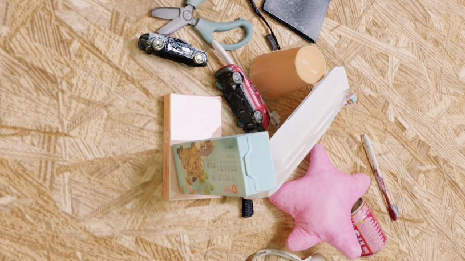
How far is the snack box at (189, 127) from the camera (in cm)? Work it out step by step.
Opposite edges: (192, 95), (191, 199)
Real span ≈ 15.6 cm
Span in the image = √((192 − 191)² + (199 − 95)²) = 104 px
Focal length ≈ 520 px
Distance from the camera = focal length × real span / span in the image = 520 × 15.6 / 104 = 78.0 cm
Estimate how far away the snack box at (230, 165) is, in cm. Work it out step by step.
Opposite edges: (177, 176), (272, 161)
Real span ≈ 12.9 cm
Span in the image = √((272 − 177)² + (176 − 161)²) = 96 px
Distance from the camera = focal length × real span / span in the image = 520 × 12.9 / 96 = 69.9 cm
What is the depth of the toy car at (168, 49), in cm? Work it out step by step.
Opposite edges: (139, 38), (207, 59)
Real span ≈ 10.5 cm
Span in the image = √((207 − 139)² + (59 − 38)²) = 71 px
Distance from the camera = focal length × real span / span in the image = 520 × 10.5 / 71 = 76.9 cm
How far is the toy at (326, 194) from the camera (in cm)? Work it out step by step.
Opposite edges: (317, 144), (316, 244)
Real span ≈ 16.8 cm
Span in the image = √((317 − 316)² + (244 − 144)²) = 100 px
Distance from the camera = focal length × real span / span in the image = 520 × 16.8 / 100 = 87.4 cm
